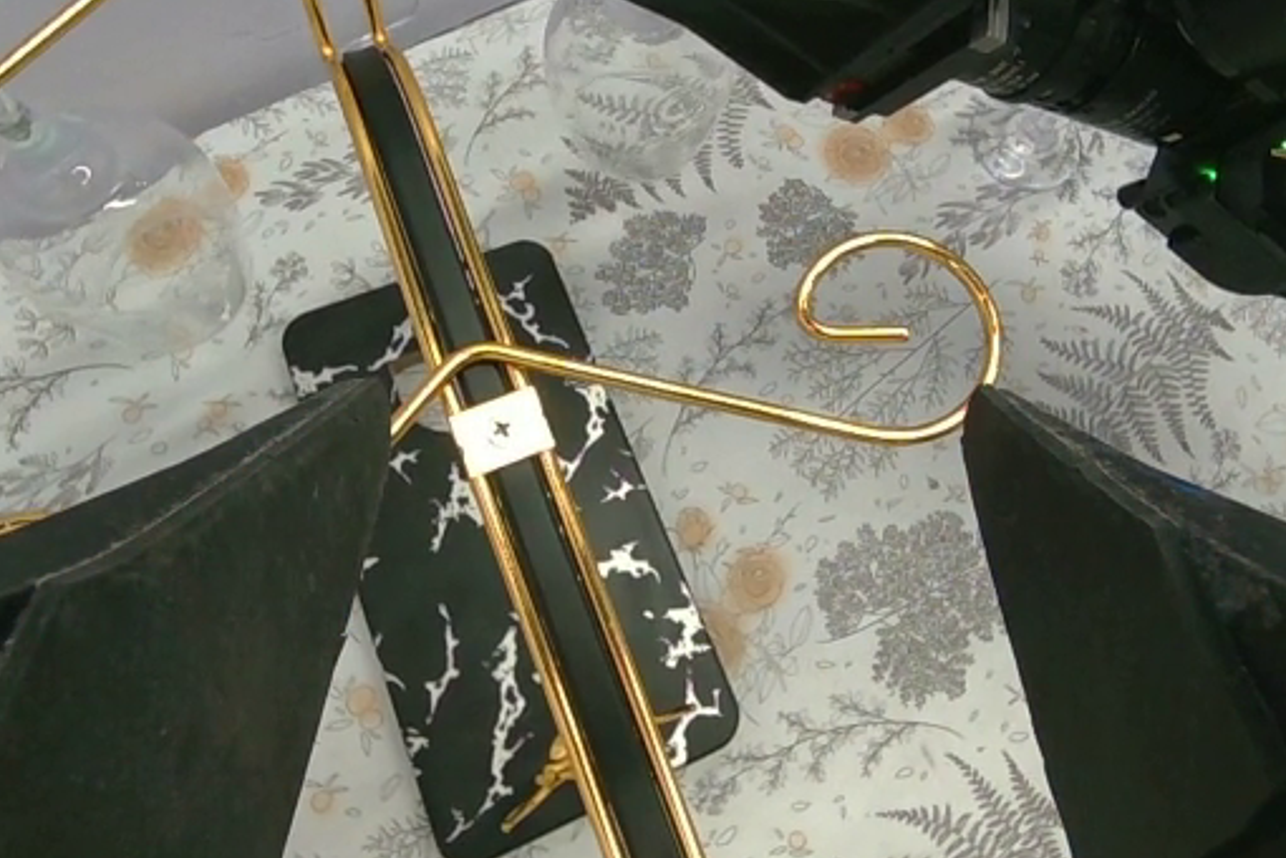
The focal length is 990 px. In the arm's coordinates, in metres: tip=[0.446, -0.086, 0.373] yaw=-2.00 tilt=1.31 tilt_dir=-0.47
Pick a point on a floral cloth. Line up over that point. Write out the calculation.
Floral cloth: pixel (883, 760)
Where the gripper would land: (594, 636)
Error right in the image ≈ 0.137 m
Error up in the image ≈ -0.054 m
Image right, in the arm's axes = (cos(yaw), sin(yaw)) = (cos(-2.00), sin(-2.00)) = (-0.416, -0.909)
Image up, in the arm's axes = (-sin(yaw), cos(yaw)) = (0.909, -0.416)
Move = error right × image right + error up × image up = 0.137 × (-0.416, -0.909) + (-0.054) × (0.909, -0.416) = (-0.106, -0.102) m
Target = tip + move = (0.446, -0.086) + (-0.106, -0.102) = (0.340, -0.188) m
Distance to move = √((-0.106)² + (-0.102)²) = 0.147 m
Lined up before the move (within 0.02 m)? 0.147 ≥ 0.02, so no
